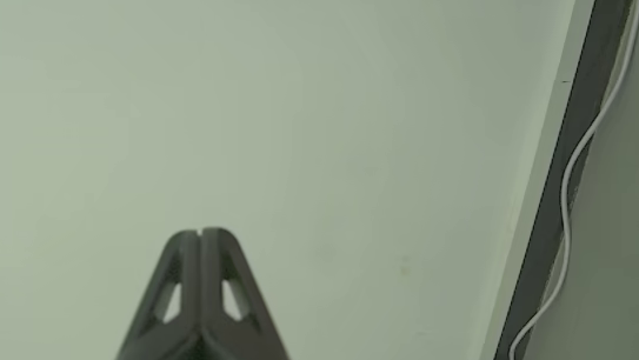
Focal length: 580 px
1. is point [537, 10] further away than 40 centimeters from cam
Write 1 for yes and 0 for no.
1
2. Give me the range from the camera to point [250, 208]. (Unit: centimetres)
69.1 centimeters
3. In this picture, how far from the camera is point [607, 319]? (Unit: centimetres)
72.5 centimeters
